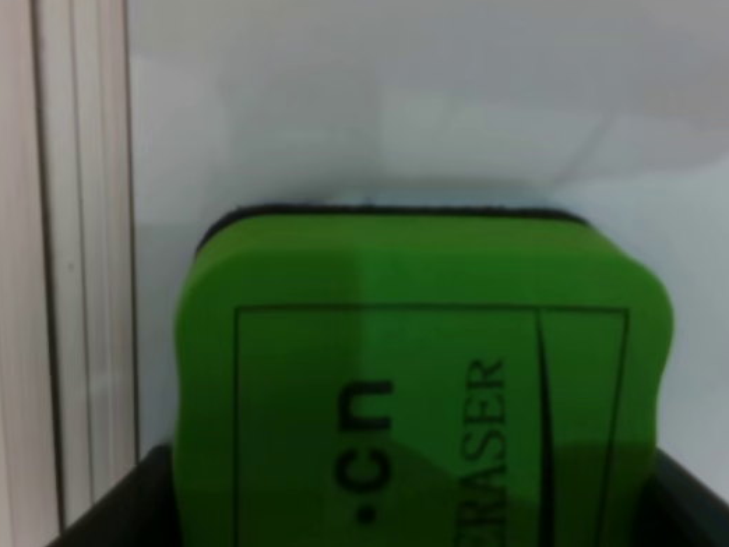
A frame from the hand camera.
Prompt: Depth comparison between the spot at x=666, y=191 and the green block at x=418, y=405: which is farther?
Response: the spot at x=666, y=191

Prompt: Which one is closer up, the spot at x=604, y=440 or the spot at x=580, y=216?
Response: the spot at x=604, y=440

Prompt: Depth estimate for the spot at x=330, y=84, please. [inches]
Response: around 4.4 inches

